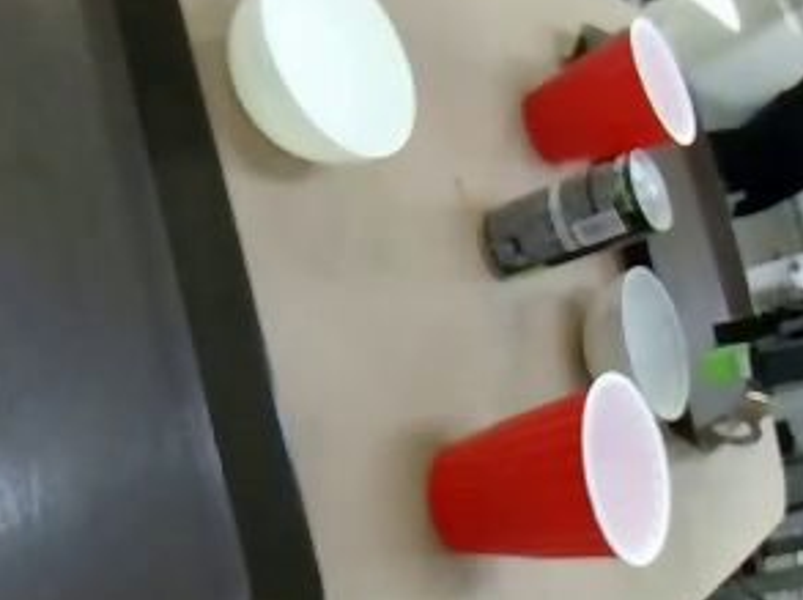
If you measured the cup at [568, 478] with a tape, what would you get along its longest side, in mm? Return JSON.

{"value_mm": 124}

